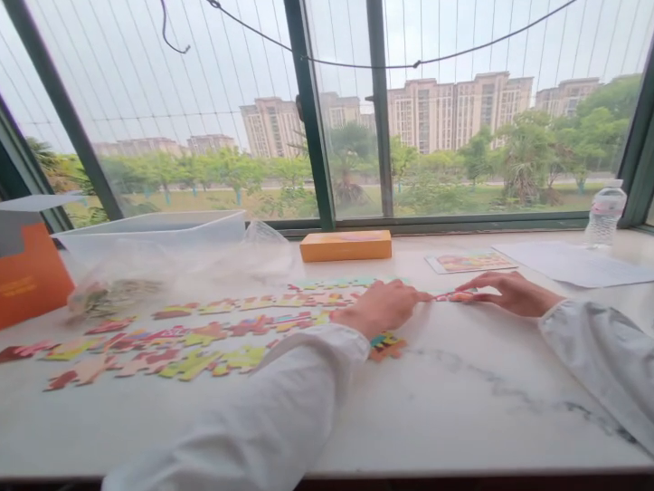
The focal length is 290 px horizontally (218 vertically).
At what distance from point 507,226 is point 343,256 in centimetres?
58.4

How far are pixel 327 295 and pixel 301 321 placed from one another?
0.094 m

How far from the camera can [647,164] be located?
66.7 centimetres

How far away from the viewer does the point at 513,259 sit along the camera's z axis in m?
0.598

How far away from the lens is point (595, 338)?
10.22 inches

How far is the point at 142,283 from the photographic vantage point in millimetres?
635

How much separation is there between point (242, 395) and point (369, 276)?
39.0 cm

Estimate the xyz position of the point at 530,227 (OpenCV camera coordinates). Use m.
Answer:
(0.677, -0.079, 0.839)

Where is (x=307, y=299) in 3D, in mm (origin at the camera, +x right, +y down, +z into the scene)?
(-30, 127, 534)

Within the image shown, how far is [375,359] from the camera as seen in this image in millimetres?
349

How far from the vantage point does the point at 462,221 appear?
0.891 metres

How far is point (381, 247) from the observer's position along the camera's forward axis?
68.9 cm

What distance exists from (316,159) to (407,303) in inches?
24.81

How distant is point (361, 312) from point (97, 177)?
3.717ft

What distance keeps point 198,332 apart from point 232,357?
0.350ft

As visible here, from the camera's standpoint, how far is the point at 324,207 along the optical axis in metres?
0.885

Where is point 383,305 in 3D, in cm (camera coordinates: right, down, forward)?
(7.4, 10.3, 36.4)

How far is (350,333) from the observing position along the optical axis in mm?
312
